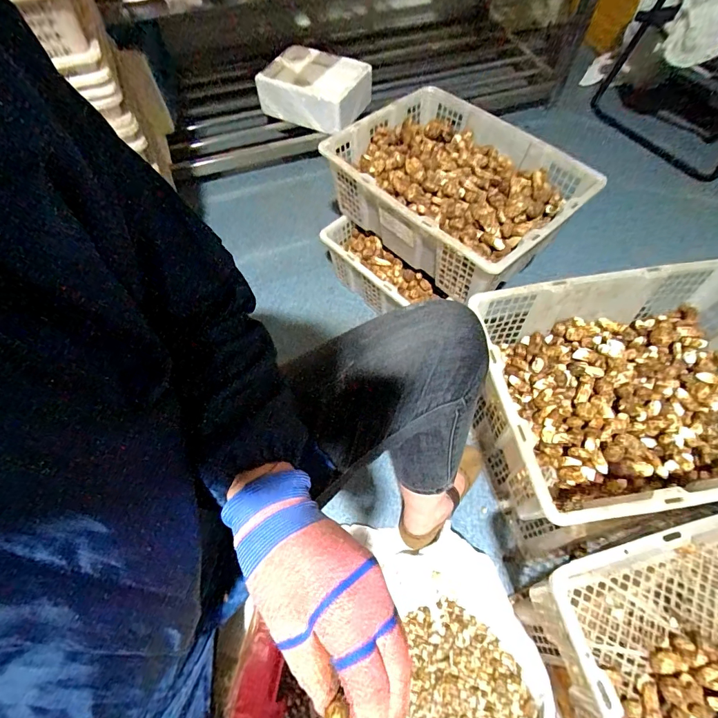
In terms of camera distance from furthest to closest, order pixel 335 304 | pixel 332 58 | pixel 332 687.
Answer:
pixel 332 58
pixel 335 304
pixel 332 687

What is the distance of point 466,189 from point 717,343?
53.3 cm

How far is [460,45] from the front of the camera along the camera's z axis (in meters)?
1.587

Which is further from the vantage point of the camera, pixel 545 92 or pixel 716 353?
pixel 545 92

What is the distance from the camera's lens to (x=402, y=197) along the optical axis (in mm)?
839

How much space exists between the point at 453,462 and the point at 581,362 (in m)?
0.305

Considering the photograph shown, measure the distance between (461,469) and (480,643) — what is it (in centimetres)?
28.8

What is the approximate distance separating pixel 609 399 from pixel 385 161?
2.215 feet

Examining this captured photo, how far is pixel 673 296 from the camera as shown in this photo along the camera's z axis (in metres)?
0.746

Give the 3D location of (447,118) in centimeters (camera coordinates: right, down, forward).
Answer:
(21.4, -58.0, 97.7)

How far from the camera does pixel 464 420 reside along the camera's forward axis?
1.751 ft

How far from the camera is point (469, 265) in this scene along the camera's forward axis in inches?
29.50

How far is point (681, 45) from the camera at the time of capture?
1.092 meters

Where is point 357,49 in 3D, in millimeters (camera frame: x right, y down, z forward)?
(-7, -1281, 1678)

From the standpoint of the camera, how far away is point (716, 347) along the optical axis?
710mm

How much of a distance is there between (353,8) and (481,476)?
1849mm

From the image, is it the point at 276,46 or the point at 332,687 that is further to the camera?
the point at 276,46

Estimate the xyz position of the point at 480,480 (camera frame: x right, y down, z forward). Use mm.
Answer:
(251, 249, 835)

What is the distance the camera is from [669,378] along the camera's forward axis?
69.8 cm

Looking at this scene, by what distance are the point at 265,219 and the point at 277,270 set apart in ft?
0.724

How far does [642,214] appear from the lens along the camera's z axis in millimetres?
1205

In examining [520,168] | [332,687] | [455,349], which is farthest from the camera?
[520,168]

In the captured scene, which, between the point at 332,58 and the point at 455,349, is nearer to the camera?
the point at 455,349
